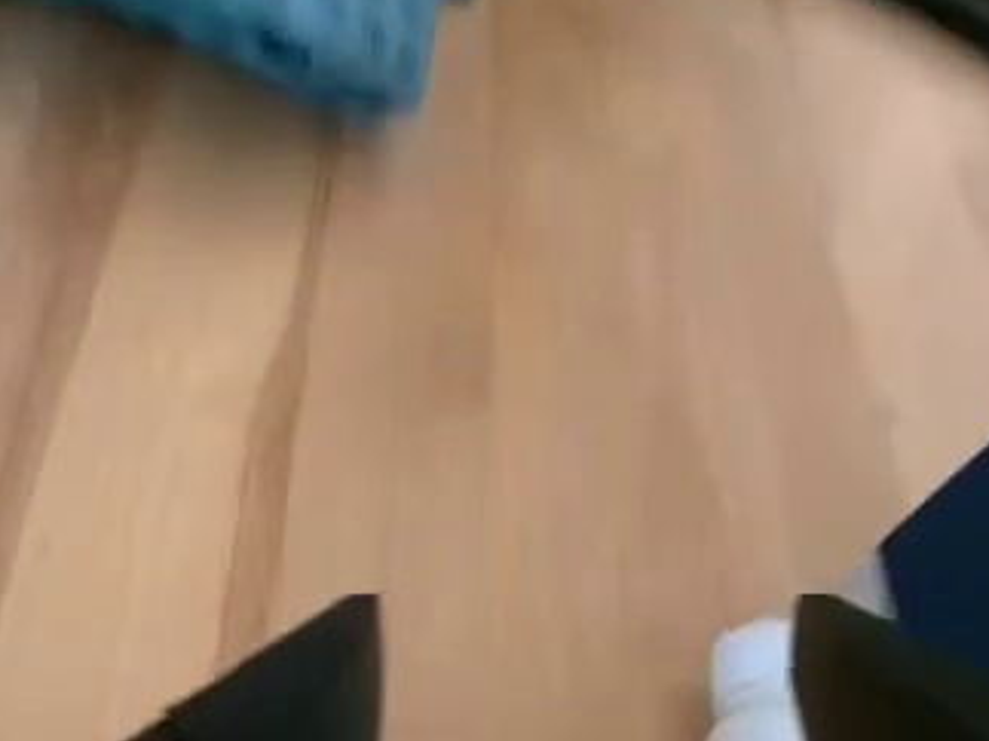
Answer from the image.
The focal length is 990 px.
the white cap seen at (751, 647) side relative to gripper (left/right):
right
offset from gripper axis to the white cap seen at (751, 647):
right 1.9 inches and down 2.4 inches
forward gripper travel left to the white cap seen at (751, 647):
3.9 inches
